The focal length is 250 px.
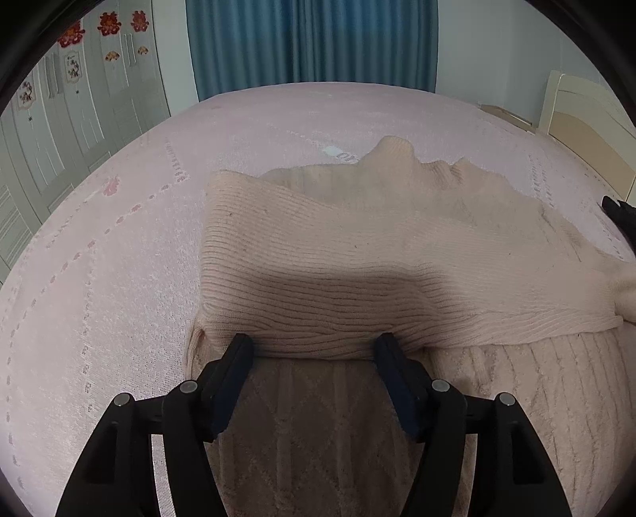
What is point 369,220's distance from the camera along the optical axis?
167 mm

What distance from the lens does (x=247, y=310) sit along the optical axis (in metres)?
0.119

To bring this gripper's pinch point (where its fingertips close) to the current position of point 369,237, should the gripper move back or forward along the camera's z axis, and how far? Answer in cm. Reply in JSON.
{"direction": "forward", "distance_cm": 2.4}

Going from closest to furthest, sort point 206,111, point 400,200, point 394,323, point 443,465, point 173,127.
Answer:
point 443,465 < point 394,323 < point 400,200 < point 173,127 < point 206,111

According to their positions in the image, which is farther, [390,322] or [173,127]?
[173,127]

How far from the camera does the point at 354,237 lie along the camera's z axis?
15.4cm

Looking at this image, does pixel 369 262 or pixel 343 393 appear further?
pixel 369 262

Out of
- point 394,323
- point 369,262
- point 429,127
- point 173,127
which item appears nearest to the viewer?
point 394,323

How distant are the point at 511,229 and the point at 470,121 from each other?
60.9cm

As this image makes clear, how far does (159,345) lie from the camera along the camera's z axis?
120 millimetres

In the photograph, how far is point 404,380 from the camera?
7.4cm

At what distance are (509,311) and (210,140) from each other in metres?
0.471

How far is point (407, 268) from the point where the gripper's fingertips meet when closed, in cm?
6.7

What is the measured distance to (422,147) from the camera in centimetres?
30.1

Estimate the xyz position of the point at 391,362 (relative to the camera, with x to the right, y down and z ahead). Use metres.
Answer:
(0.030, 0.033, 0.087)

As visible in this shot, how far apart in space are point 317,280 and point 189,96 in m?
2.328

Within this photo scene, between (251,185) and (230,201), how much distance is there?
2.2cm

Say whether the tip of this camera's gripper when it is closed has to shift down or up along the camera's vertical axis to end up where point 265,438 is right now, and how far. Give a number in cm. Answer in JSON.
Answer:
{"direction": "down", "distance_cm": 3.4}

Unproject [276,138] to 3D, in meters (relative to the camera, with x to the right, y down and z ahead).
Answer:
(-0.058, -0.210, 0.327)

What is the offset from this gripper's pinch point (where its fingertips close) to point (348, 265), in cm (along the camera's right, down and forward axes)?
(2.0, -4.1, 0.7)

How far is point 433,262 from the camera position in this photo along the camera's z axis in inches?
5.43

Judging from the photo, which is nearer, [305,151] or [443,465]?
[443,465]

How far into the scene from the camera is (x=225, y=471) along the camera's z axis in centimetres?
7.6

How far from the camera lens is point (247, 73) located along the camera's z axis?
1.356m

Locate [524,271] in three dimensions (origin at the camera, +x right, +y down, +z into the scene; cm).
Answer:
(15.8, -0.4, 13.4)

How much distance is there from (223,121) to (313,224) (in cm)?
49.2

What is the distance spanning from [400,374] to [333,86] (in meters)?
1.145
